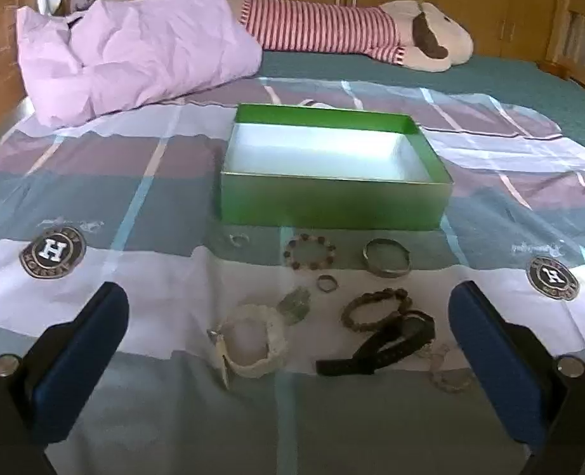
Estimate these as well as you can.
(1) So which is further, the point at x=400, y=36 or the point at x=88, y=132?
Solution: the point at x=400, y=36
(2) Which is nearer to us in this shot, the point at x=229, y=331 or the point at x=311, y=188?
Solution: the point at x=229, y=331
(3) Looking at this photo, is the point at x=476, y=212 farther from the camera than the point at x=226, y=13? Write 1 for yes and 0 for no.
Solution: 0
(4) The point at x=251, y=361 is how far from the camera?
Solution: 31.8cm
